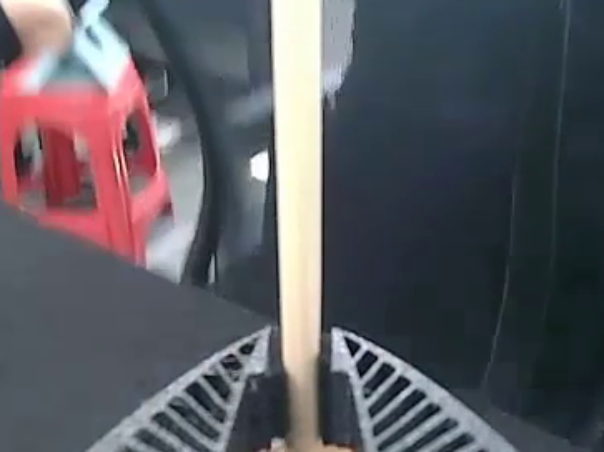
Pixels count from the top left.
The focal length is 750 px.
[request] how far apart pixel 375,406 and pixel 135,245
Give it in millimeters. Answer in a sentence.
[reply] As the crow flies, pixel 375,406 to pixel 135,245 is 1537 mm.
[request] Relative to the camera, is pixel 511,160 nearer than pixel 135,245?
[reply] Yes
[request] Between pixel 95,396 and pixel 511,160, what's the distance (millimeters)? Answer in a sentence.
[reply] A straight line from pixel 95,396 to pixel 511,160 would be 309 mm long.
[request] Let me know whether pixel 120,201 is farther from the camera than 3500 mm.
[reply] No
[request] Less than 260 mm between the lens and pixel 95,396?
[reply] No
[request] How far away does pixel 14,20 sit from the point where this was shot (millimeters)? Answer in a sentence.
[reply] Along the camera's viewing axis, pixel 14,20 is 1556 mm out.
